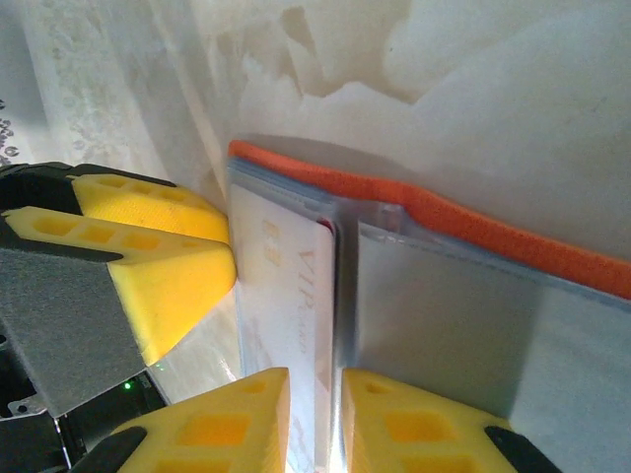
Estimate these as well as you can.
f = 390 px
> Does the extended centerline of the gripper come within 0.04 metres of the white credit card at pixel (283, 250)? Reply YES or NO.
YES
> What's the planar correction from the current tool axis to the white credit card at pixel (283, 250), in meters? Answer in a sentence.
Move 0.009 metres left and 0.026 metres up.
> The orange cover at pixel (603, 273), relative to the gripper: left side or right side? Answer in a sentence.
For the orange cover, it's right.
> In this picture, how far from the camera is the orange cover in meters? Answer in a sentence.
I'd say 0.056 metres.
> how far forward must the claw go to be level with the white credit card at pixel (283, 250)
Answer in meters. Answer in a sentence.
I'd say 0.022 metres.
